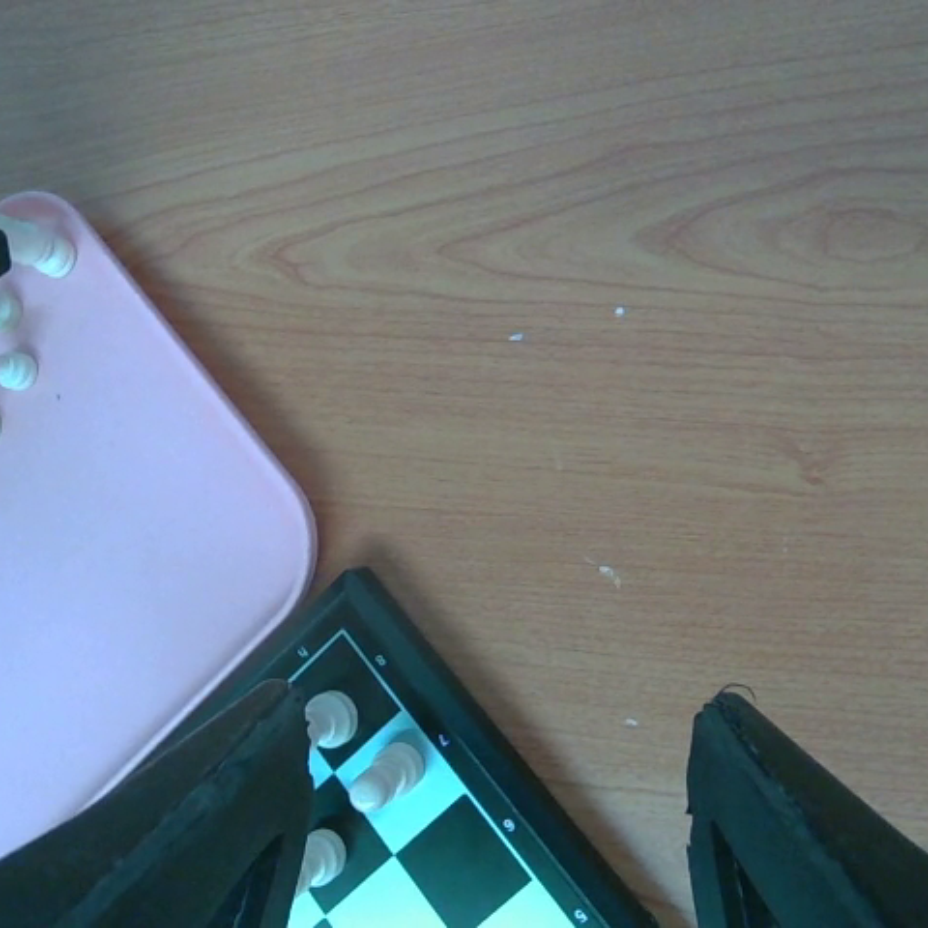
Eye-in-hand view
What move do the gripper fingers need, in their own frame, to reach the board at column 478, row 849 in inches?

left by 0.3 inches; down by 5.2 inches; forward by 3.3 inches

Along the line the hand is pointing, how far ahead of the fingertips does the small cream pawn at column 14, row 368 lie in inches?

8.6 inches

Do I correct left or right to get aligned with the small cream pawn at column 14, row 368?

left

Distance, please: fingertips to the pink tray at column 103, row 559. (in inches)

9.9 inches

